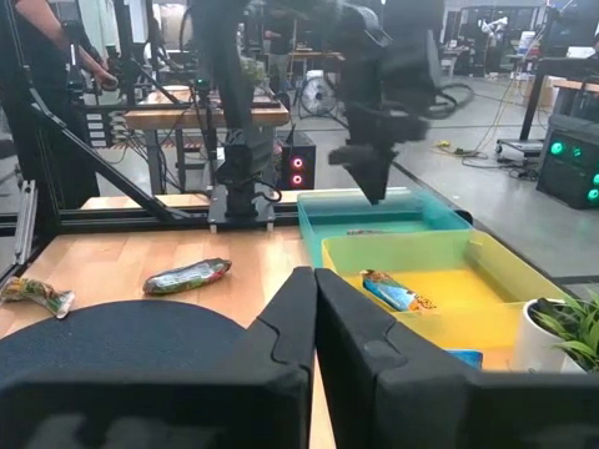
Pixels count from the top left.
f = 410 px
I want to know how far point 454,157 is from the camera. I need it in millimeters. 4446 mm.
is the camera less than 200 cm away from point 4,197 No.
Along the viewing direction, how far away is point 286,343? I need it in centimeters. 6.5 cm.
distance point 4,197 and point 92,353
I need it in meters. 3.327 m.
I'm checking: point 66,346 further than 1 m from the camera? No.
